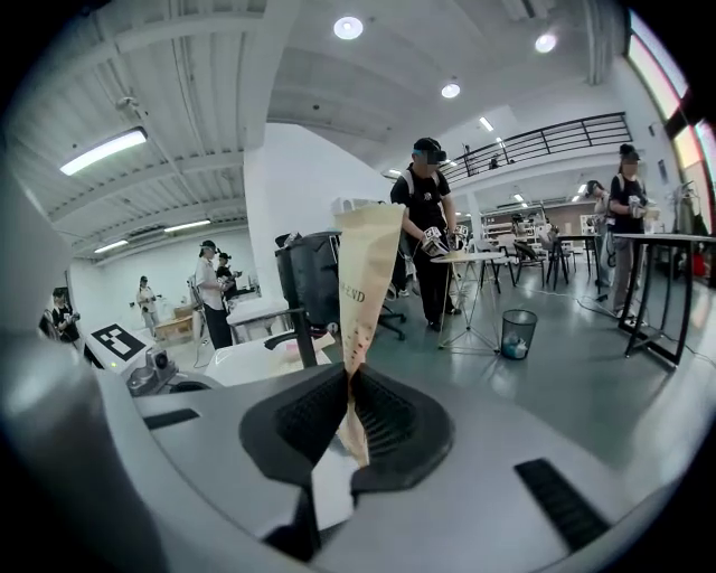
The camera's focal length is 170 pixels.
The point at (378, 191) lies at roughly 3505mm from the camera.
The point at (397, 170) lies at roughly 7253mm from the camera.
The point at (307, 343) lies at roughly 412mm from the camera.
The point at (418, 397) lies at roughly 60mm from the camera.
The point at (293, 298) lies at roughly 1915mm from the camera.
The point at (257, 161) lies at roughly 1611mm from the camera.
